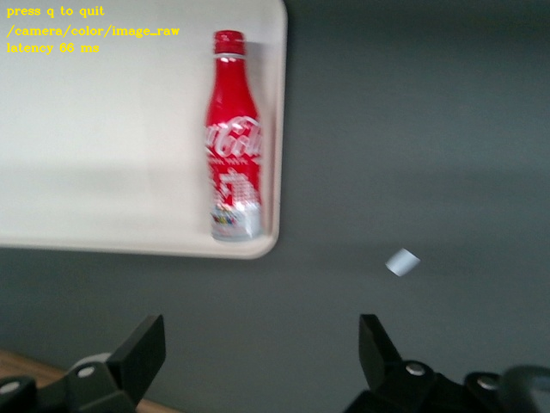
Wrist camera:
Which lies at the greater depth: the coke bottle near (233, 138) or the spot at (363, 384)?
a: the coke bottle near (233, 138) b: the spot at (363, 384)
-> b
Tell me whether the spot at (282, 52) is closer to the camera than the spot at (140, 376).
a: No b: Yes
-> a
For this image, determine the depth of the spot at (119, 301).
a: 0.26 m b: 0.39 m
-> b
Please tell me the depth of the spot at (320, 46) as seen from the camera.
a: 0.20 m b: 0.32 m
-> b
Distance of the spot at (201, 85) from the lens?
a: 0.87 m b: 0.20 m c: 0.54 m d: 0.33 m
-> d
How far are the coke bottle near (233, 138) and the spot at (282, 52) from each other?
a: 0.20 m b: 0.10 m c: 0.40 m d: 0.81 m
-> b
